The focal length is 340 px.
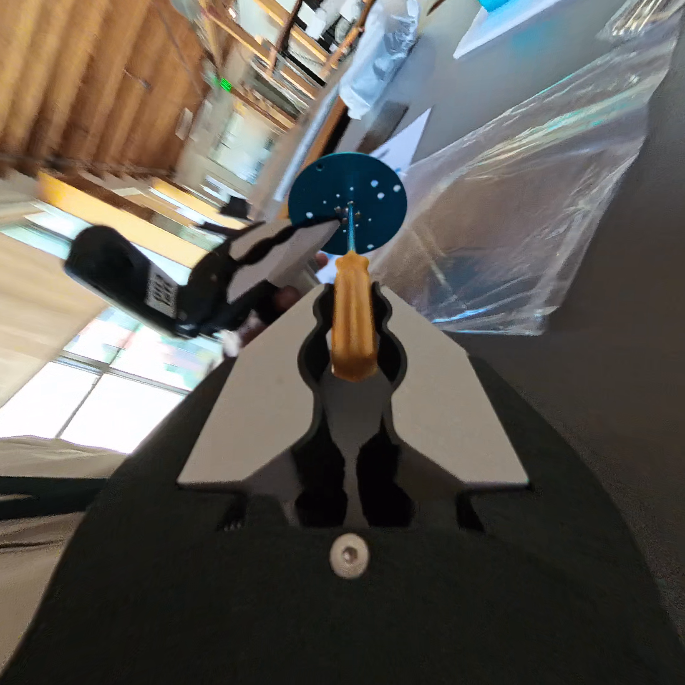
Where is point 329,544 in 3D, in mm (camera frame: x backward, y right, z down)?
(-53, -2, 30)

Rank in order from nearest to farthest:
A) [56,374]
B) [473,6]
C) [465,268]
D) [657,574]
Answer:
[657,574], [465,268], [473,6], [56,374]

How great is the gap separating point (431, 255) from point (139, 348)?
345.0cm

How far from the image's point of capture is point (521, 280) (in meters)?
0.16

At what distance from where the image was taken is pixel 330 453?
25.0 centimetres

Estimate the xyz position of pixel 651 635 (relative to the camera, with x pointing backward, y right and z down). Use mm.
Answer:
(-46, 42, 39)

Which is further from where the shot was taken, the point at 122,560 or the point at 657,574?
the point at 657,574

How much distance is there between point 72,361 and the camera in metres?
2.54

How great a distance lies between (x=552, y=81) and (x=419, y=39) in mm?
422

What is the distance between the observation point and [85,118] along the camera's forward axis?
186.29 inches

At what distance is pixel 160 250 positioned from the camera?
4.49 meters

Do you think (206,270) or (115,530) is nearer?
(115,530)

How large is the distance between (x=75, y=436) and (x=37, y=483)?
2.39 m

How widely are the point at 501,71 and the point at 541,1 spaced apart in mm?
51

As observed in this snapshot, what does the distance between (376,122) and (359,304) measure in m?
0.51

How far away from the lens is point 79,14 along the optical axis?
3.73 m

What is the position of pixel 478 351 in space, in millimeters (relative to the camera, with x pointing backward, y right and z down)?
(-173, 72, 4)

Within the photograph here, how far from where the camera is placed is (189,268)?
462.4 centimetres

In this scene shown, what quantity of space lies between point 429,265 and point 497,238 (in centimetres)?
5.7

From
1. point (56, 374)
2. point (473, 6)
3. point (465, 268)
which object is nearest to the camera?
point (465, 268)

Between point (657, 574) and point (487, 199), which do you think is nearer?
point (657, 574)

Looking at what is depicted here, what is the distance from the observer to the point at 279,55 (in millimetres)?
3407

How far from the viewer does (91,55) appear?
4296 mm
